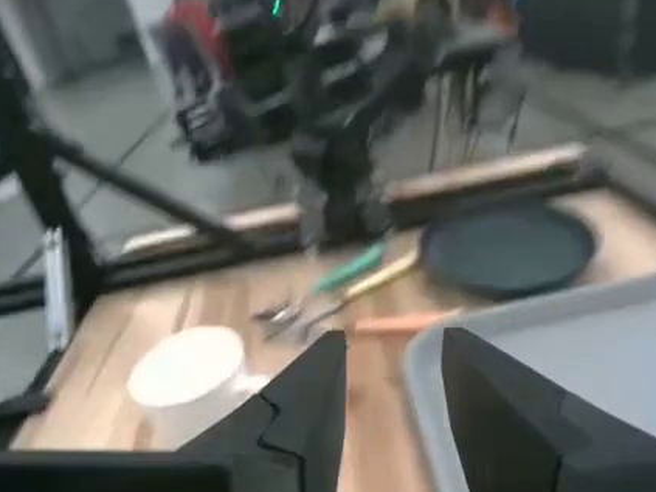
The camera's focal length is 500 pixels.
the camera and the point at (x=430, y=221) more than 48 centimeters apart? yes
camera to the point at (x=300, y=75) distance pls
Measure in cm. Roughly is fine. 49 centimeters
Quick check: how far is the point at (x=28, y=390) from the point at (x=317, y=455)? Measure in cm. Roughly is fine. 59 centimeters
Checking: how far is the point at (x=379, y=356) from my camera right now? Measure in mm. 480 millimeters
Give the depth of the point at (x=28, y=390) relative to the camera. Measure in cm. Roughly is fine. 54 centimeters
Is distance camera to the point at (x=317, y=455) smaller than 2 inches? no
